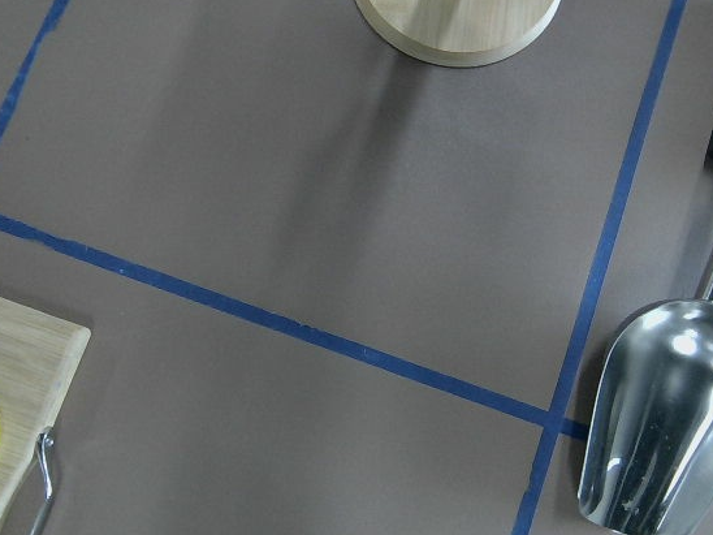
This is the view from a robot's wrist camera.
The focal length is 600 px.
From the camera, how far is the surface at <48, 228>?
Depth: 38.4 cm.
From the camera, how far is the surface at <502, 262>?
Depth: 39.1 cm.
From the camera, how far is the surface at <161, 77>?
Depth: 40.0 cm.
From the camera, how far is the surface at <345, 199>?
Depth: 39.3 cm.
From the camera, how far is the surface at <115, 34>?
Depth: 40.3 cm.
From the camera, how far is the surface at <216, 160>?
Depth: 39.4 cm.
